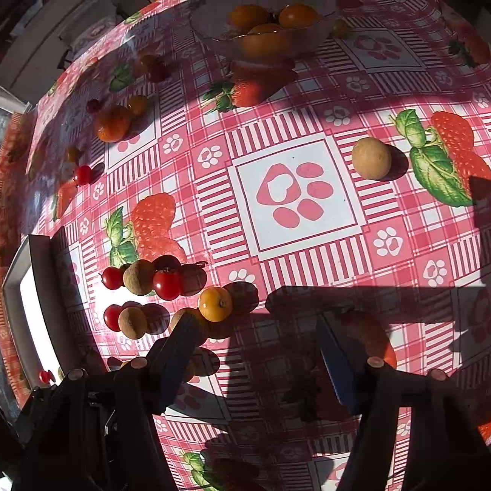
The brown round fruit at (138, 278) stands 2.3 centimetres high.
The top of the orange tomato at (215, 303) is 1.9 centimetres above the tabletop.
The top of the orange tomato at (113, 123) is 3.0 centimetres above the tabletop.
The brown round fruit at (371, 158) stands 2.2 centimetres high.
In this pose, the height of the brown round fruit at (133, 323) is 2.1 centimetres.
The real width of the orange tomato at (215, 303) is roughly 2.1 centimetres.
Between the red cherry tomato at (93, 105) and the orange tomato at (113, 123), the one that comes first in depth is the orange tomato.
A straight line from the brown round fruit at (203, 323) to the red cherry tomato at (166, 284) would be 3.6 centimetres long.
